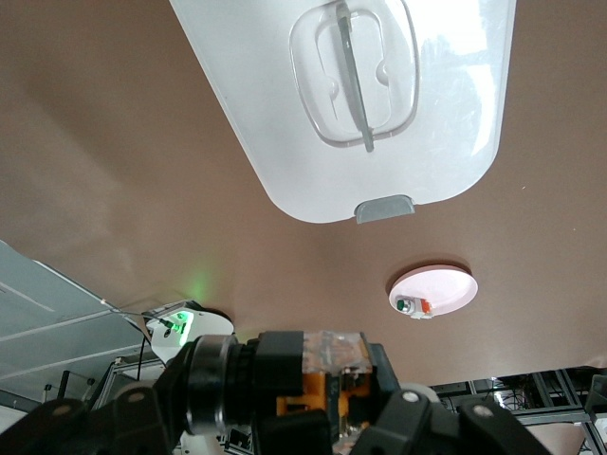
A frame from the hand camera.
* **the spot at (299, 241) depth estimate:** 67.8 cm
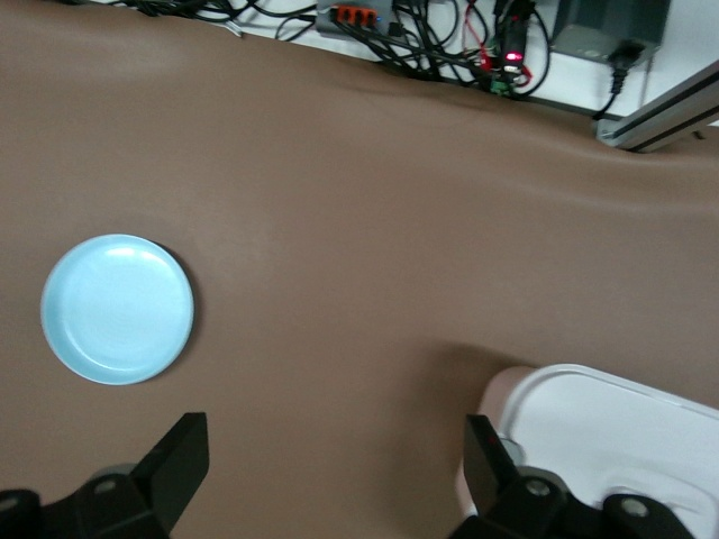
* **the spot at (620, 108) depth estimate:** 57.1 cm
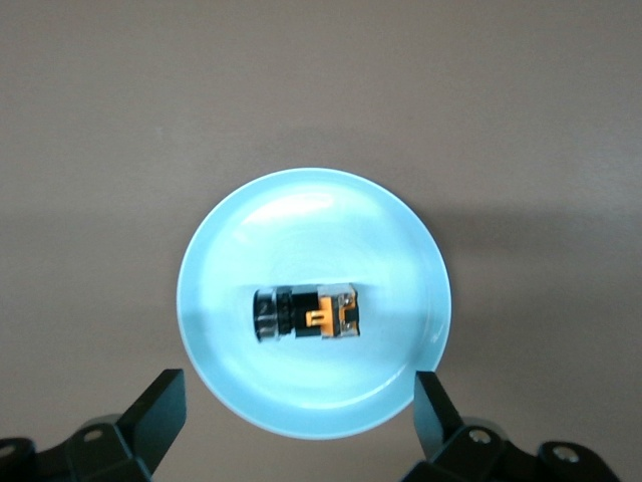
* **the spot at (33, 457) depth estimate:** 10.0 cm
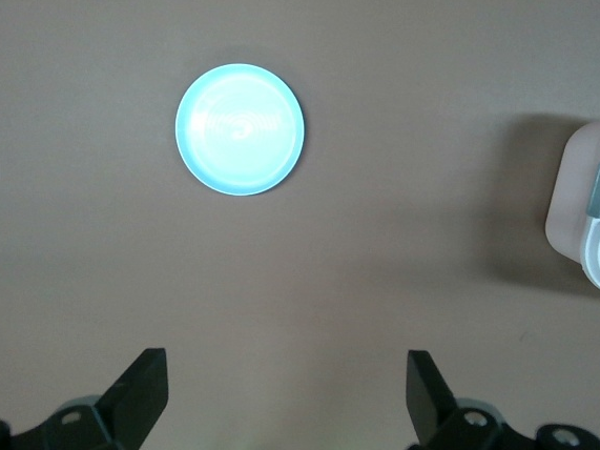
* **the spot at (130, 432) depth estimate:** 12.6 cm
